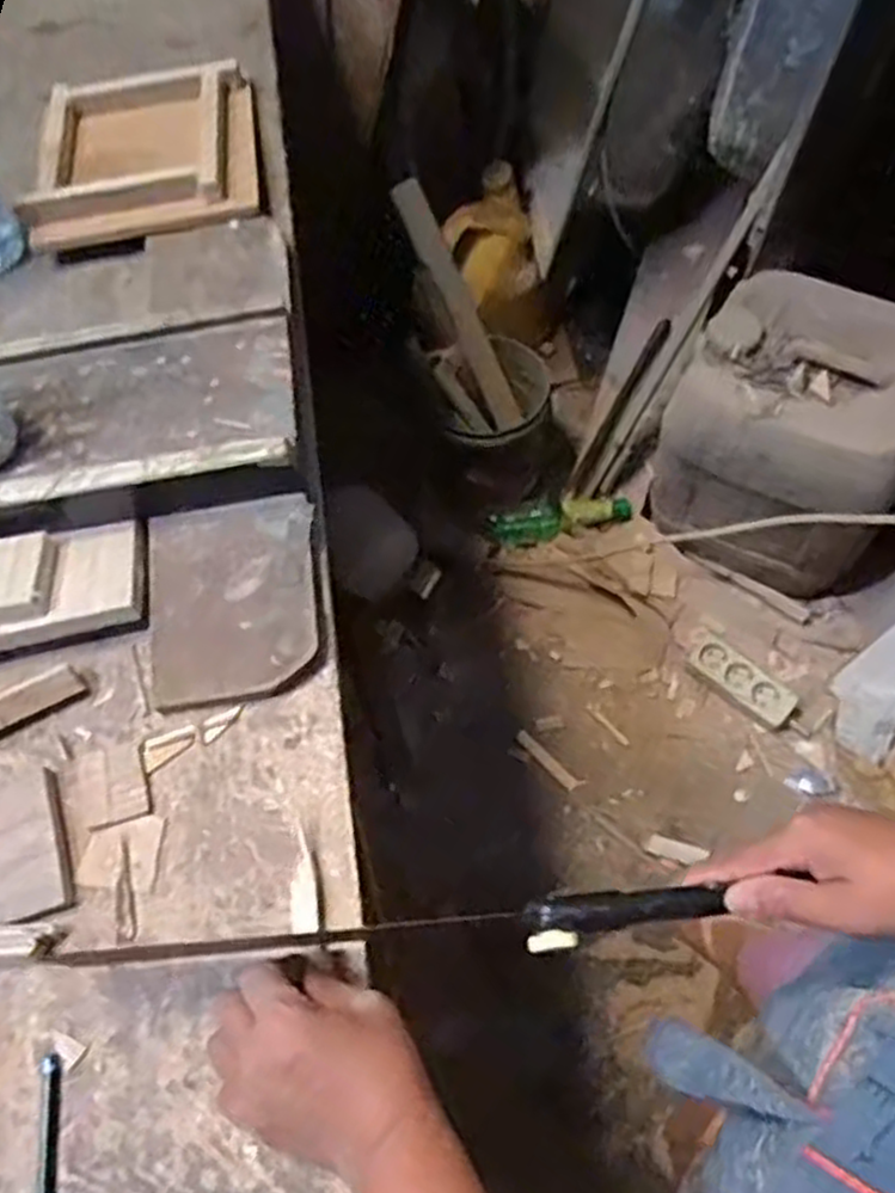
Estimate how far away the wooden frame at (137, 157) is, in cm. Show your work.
Opposite edges: (13, 206), (259, 171)
True size ≈ 20.3 cm
Size in pixels = √((259 − 13)² + (206 − 171)²) = 248 px
Focal length ≈ 870 px
Depth = focal length × true size ÷ size in pixels = 870 × 20.3 ÷ 248 = 71.2 cm
